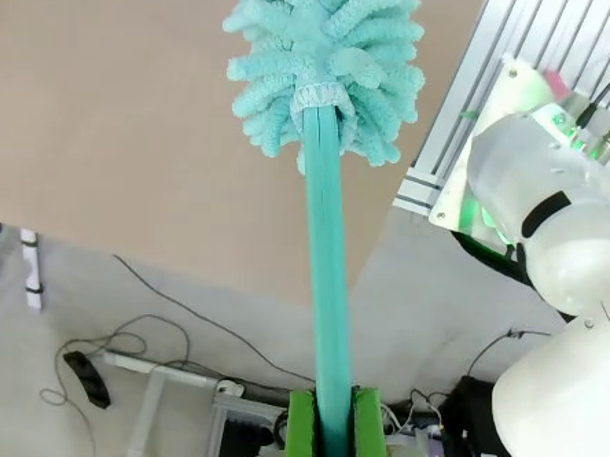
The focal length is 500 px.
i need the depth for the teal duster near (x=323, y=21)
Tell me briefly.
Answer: The scene depth at the teal duster near (x=323, y=21) is 0.139m.
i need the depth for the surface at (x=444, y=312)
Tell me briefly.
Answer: The scene depth at the surface at (x=444, y=312) is 1.670m.
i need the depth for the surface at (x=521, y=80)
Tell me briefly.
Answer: The scene depth at the surface at (x=521, y=80) is 0.542m.
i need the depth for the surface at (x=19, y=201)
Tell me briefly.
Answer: The scene depth at the surface at (x=19, y=201) is 0.504m.
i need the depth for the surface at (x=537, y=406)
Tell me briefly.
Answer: The scene depth at the surface at (x=537, y=406) is 0.321m.
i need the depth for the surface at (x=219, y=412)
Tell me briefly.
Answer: The scene depth at the surface at (x=219, y=412) is 1.789m.
